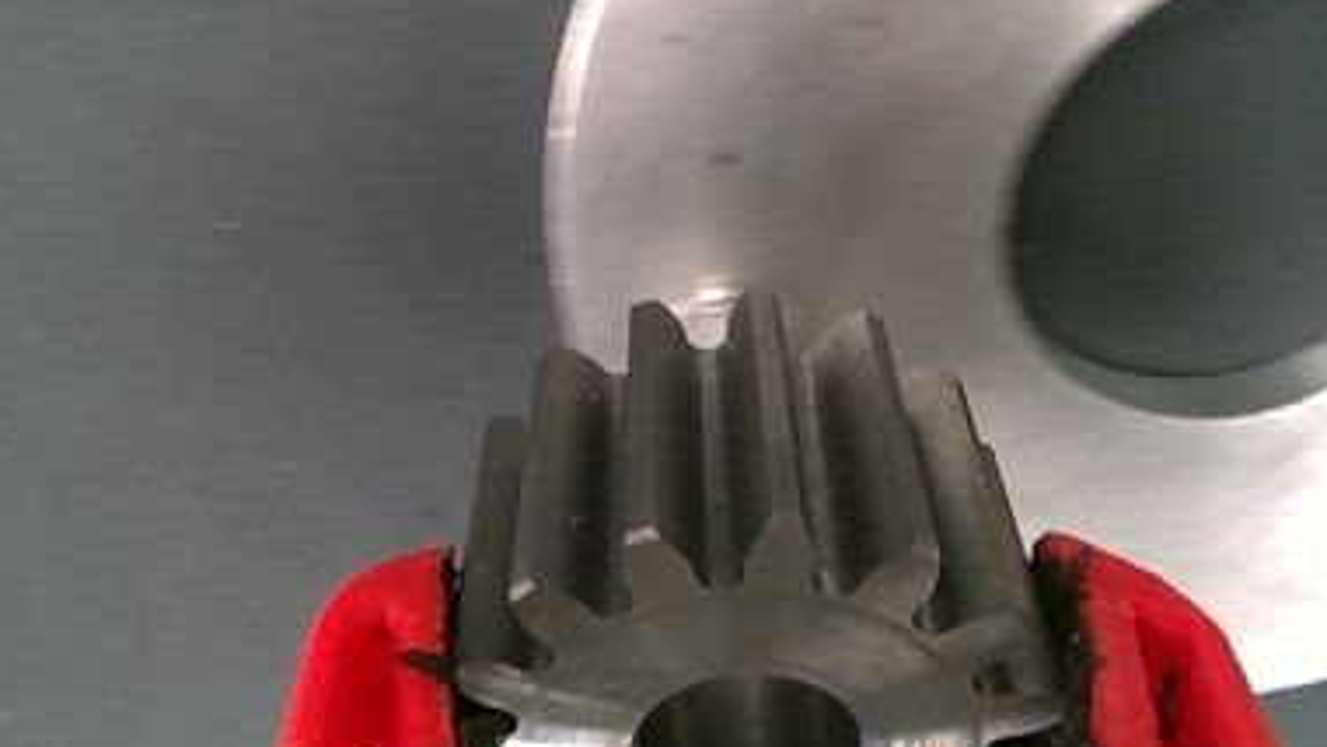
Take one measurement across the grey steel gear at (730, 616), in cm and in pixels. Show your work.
Physical size ≈ 3.6 cm
Opposite edges: (481, 700), (1014, 522)
Size in the image = sqrt((1014 - 481)^2 + (700 - 522)^2) = 562 px
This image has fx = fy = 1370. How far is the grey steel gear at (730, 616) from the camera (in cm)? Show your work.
Distance from the camera = focal length * physical size / size in the image = 1370 * 3.6 / 562 = 8.8 cm
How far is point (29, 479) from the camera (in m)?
0.156
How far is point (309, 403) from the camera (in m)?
0.151
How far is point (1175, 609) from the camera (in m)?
0.084
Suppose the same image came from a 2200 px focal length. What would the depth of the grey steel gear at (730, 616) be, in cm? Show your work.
Distance from the camera = focal length * physical size / size in the image = 2200 * 3.6 / 562 = 14.1 cm
